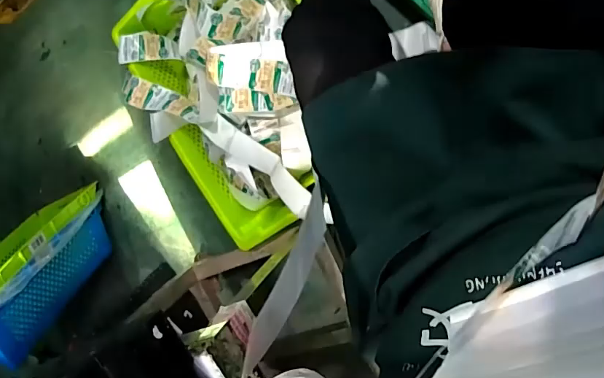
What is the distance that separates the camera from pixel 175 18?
38.22 inches

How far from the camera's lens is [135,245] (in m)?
1.320

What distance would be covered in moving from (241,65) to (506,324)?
0.709m

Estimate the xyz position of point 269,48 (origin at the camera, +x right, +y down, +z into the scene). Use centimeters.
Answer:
(-6.9, -26.2, 81.9)

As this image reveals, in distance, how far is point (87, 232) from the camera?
3.970ft

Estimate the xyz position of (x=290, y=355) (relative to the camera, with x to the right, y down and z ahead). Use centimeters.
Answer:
(-4.0, 41.8, 109.2)

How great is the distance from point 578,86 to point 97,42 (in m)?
1.217

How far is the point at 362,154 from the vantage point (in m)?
0.486

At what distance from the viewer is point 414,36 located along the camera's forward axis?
76.2cm

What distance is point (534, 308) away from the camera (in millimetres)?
231

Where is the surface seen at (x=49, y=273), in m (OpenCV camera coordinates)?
(-0.691, 0.195, 1.048)

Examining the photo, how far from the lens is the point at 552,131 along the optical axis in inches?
12.58

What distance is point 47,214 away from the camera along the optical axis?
53.17 inches

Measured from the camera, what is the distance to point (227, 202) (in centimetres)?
99.4
